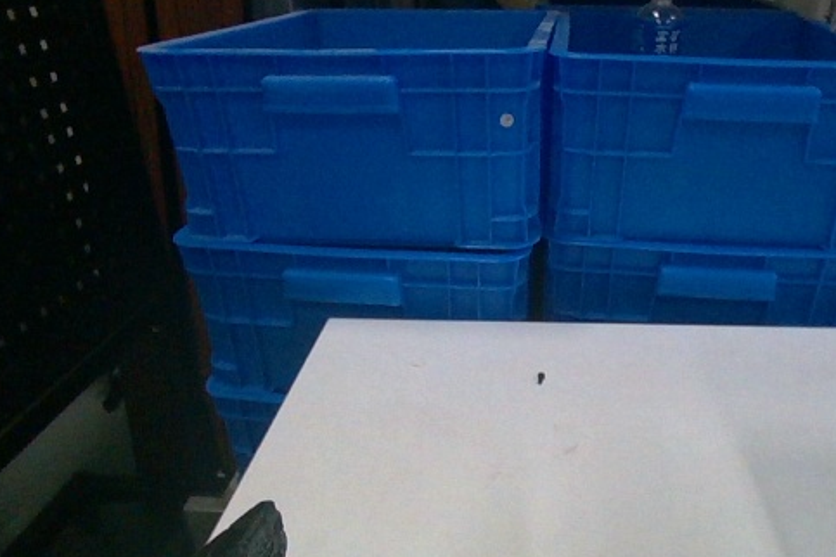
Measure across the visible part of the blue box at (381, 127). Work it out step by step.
Physical span ≈ 29.8 cm
Opposite edges: (169, 126), (538, 129)
Span in the image = sqrt((538 - 169)^2 + (129 - 126)^2) = 369 px
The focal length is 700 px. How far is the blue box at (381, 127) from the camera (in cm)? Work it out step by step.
Depth = focal length * physical span / span in the image = 700 * 29.8 / 369 = 56.5 cm
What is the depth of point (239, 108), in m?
0.54
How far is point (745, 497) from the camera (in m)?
0.42
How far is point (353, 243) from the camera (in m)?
0.59
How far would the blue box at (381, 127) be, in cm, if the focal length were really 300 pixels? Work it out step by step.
Depth = focal length * physical span / span in the image = 300 * 29.8 / 369 = 24.2 cm
